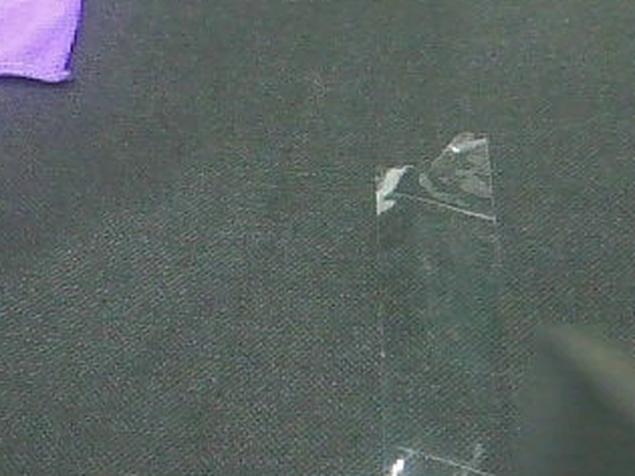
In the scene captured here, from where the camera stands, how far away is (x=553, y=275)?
380 mm

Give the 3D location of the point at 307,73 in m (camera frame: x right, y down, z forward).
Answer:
(-0.004, -0.068, 0.416)

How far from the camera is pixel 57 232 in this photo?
37.2 centimetres

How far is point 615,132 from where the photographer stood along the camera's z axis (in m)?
0.413

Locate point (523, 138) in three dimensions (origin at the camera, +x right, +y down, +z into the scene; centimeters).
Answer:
(8.2, -4.0, 40.8)

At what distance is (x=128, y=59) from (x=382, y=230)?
12.9cm

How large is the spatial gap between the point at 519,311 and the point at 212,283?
0.110 m

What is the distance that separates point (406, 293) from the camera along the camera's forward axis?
1.220 feet

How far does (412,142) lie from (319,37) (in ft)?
0.209

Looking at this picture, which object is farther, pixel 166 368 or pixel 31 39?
pixel 31 39

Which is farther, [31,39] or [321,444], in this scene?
[31,39]

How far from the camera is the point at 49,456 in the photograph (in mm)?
334

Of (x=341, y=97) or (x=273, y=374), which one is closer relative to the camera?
(x=273, y=374)

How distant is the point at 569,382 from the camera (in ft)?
0.345

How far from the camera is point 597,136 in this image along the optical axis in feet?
1.350

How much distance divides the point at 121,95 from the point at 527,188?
0.541ft

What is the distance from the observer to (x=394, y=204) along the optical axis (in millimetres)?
389

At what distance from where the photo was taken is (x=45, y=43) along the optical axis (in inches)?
16.24

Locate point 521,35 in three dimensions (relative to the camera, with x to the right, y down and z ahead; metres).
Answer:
(0.087, -0.087, 0.434)

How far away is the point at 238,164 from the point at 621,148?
0.499ft

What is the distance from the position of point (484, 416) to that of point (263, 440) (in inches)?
2.96
